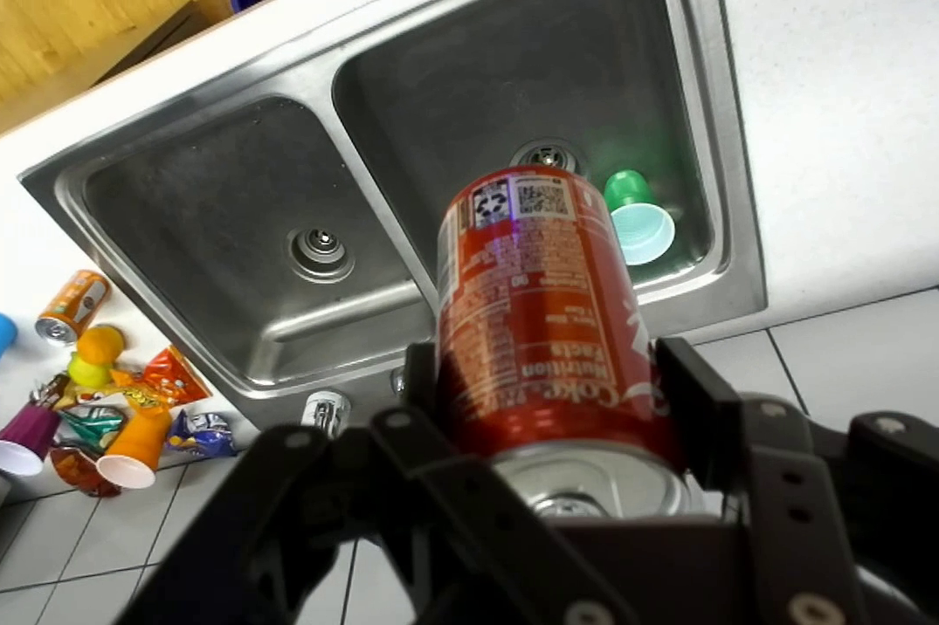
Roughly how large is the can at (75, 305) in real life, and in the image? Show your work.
True size ≈ 11.5 cm
Edge pixels: (47, 341), (100, 275)
Apparent size = √((100 − 47)² + (341 − 275)²) = 85 px
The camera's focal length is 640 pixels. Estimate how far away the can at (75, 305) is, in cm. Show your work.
Distance from the camera = focal length × true size ÷ apparent size = 640 × 11.5 ÷ 85 = 86.6 cm
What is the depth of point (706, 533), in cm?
9.4
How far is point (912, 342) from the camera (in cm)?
77.2
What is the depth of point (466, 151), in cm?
86.0
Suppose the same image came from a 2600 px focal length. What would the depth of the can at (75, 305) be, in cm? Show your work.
Distance from the camera = focal length × true size ÷ apparent size = 2600 × 11.5 ÷ 85 = 351.8 cm
